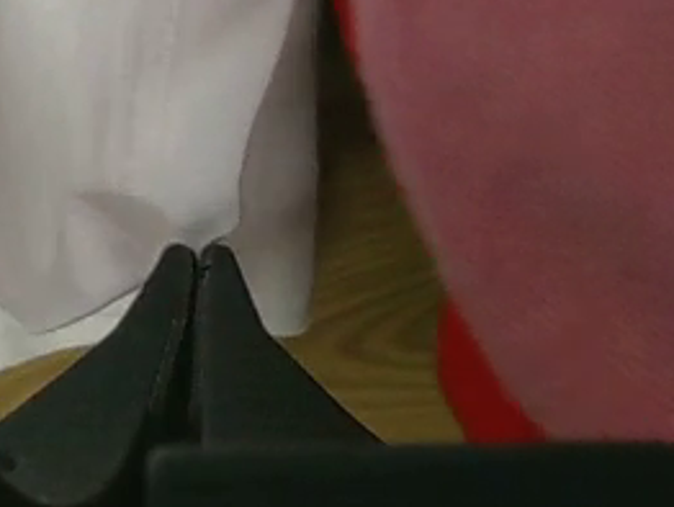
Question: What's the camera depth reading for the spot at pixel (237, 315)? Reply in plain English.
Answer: Looking through the camera, the spot at pixel (237, 315) is about 11.6 cm away.

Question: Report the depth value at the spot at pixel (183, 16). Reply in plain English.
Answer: The camera is separated from the spot at pixel (183, 16) by 14.7 cm.

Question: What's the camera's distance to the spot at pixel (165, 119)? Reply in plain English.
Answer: The z-distance from the camera to the spot at pixel (165, 119) is 15.3 cm.

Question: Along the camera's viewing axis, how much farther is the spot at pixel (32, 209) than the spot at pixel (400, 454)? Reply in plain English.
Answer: The distance from the camera to the spot at pixel (32, 209) minus the distance to the spot at pixel (400, 454) comes out to 13.1 cm.

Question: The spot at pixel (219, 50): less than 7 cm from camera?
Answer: No

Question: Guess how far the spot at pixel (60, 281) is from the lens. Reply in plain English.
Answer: Relative to the camera, the spot at pixel (60, 281) sits at a depth of 17.2 cm.

